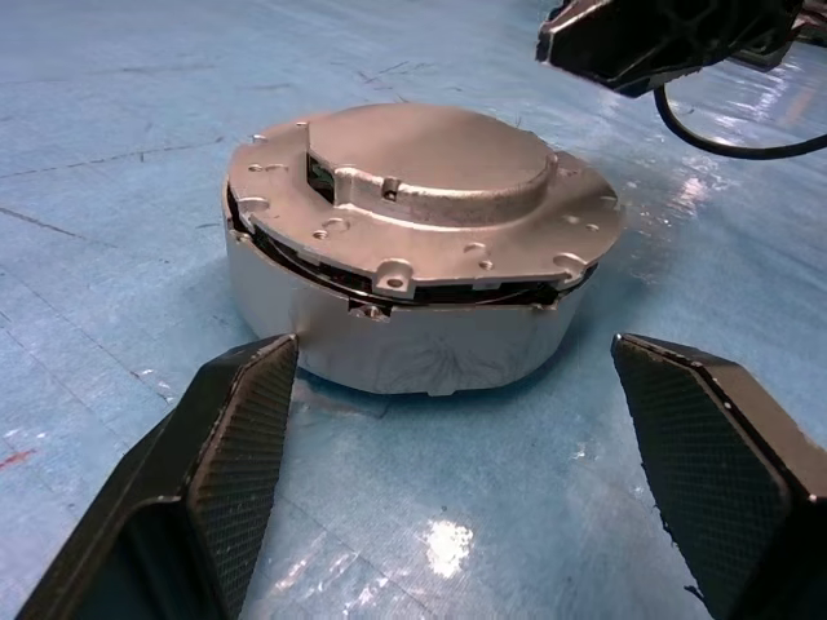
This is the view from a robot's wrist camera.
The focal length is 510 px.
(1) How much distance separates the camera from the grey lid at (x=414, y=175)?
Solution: It's 4.1 inches away.
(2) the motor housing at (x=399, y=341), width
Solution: I'd put it at 3.1 inches.
